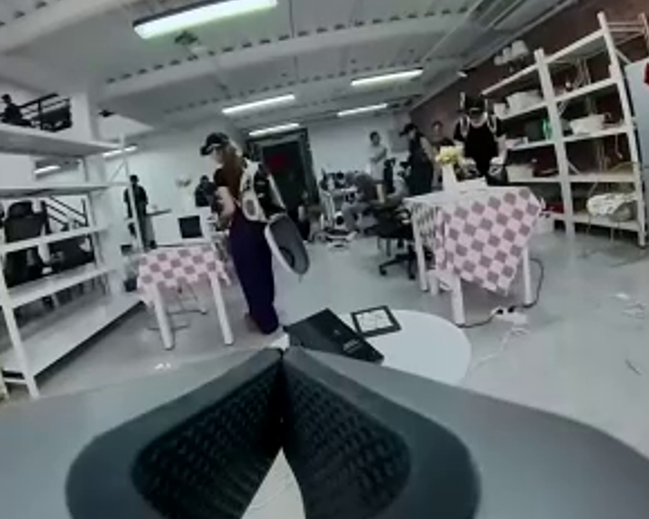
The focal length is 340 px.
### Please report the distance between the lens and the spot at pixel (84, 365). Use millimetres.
2234 millimetres.

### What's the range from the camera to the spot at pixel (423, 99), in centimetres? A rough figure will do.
529 centimetres.

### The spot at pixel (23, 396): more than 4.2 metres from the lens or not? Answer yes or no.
No.

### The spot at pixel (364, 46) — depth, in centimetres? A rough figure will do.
411 centimetres.

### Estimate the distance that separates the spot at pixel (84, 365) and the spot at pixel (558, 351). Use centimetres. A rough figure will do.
308 centimetres.

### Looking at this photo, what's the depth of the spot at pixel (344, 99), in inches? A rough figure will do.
198 inches.

